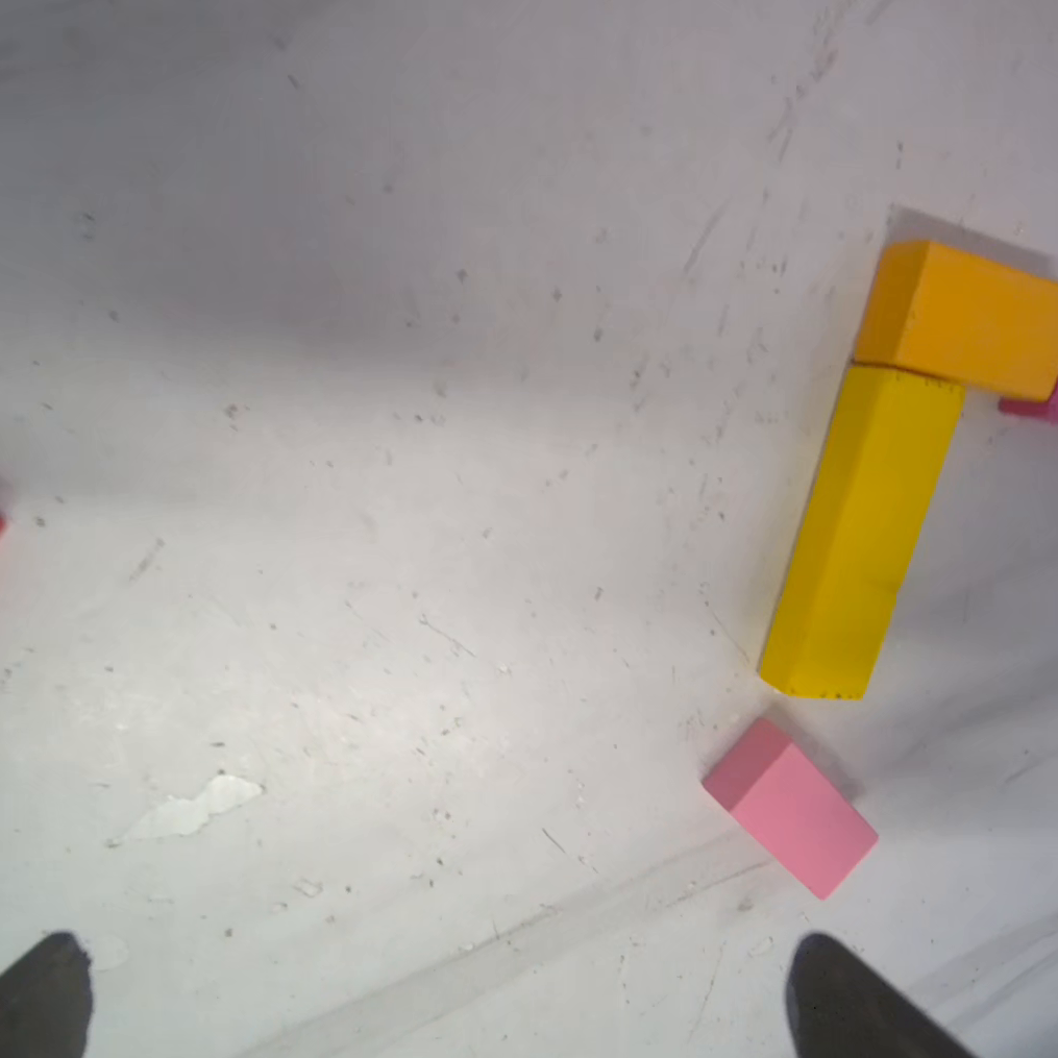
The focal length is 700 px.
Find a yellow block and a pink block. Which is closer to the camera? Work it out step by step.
Yellow block: at (896, 414), depth ≈ 19.1 cm
Pink block: at (765, 783), depth ≈ 21.7 cm
Compare the depths: 19.1 < 21.7
Closer to the camera: yellow block
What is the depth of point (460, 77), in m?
0.153
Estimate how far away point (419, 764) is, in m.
0.199
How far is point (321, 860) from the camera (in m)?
0.200
